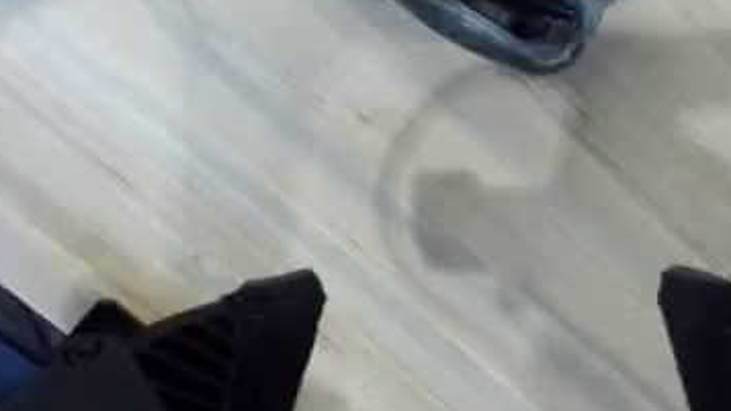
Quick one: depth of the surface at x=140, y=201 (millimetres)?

489 millimetres

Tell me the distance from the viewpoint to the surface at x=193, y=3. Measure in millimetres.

454 millimetres

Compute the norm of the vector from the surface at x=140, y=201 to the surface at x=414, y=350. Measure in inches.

7.6 inches

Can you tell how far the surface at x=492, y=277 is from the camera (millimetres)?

456 millimetres

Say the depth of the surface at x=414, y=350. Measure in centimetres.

47.7 centimetres

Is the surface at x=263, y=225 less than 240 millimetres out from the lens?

No

